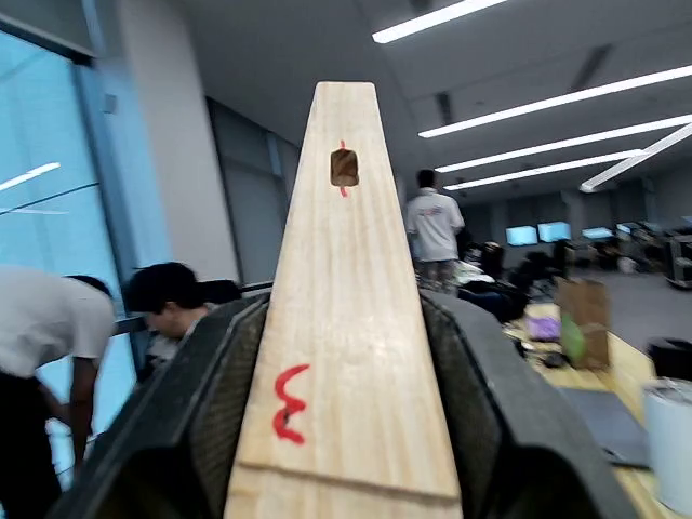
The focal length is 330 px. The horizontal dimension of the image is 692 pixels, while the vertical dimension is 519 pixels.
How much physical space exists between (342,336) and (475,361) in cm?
3.1

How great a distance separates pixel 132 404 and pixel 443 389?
6.0cm

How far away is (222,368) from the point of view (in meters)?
0.062

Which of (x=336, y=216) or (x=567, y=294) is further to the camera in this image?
(x=567, y=294)

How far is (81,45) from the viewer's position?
151.2 centimetres

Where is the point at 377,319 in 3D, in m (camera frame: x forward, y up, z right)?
(0.082, -0.010, 0.008)

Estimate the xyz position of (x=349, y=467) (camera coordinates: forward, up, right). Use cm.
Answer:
(6.1, -3.5, 0.1)

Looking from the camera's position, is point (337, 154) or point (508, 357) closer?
point (508, 357)

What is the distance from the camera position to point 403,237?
101mm

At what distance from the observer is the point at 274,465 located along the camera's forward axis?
62 mm

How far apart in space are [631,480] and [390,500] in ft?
2.444

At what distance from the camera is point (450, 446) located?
0.212 ft

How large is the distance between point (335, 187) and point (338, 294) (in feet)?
0.141

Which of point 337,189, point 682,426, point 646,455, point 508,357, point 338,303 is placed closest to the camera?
point 508,357

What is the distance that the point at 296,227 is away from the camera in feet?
0.334

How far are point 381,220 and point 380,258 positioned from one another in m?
0.016

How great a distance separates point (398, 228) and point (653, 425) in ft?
2.132

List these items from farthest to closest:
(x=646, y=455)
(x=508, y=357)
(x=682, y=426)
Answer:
1. (x=646, y=455)
2. (x=682, y=426)
3. (x=508, y=357)

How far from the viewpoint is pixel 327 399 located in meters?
0.069

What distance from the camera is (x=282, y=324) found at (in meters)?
0.081

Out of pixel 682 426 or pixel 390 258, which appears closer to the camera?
pixel 390 258

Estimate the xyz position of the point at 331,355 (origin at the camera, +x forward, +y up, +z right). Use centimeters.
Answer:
(7.5, -1.7, -0.3)

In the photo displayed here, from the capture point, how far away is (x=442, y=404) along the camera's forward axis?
0.072 meters
